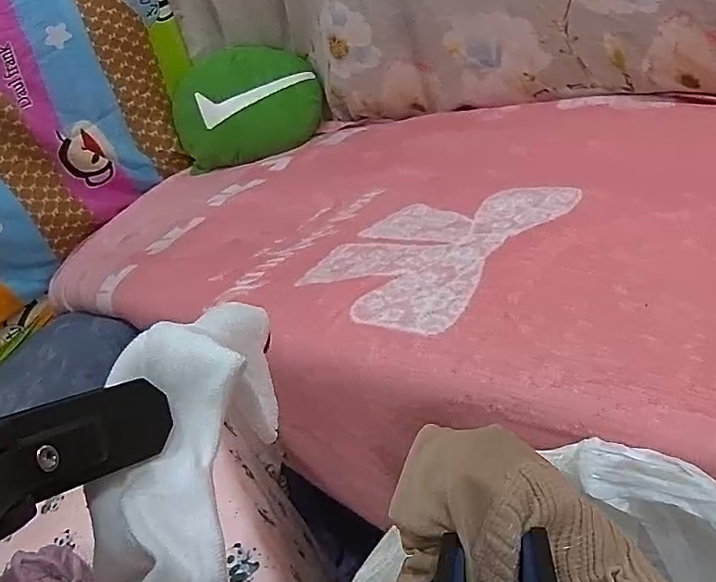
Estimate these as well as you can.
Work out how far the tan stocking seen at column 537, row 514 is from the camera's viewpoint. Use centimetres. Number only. 10.6
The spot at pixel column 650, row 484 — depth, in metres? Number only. 0.265
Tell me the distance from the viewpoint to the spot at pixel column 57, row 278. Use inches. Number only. 43.2
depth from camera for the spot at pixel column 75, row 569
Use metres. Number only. 0.358
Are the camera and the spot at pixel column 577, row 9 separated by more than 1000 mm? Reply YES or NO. NO
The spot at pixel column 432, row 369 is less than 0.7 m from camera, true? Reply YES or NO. YES
